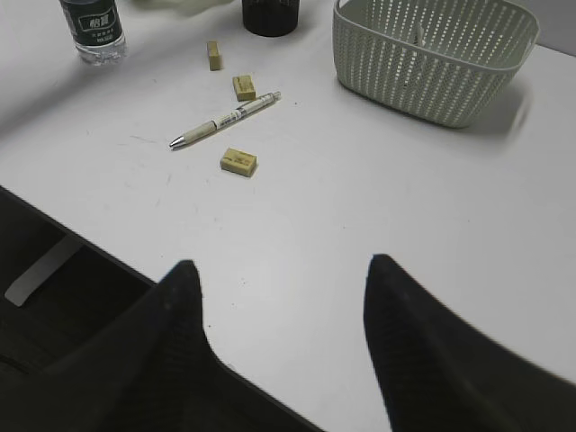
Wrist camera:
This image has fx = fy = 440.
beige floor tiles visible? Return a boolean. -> false
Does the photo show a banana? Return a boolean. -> false
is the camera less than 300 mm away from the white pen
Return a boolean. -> false
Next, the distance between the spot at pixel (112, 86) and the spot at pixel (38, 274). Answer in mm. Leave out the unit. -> 789
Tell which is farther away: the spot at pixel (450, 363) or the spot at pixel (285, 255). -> spot at pixel (285, 255)
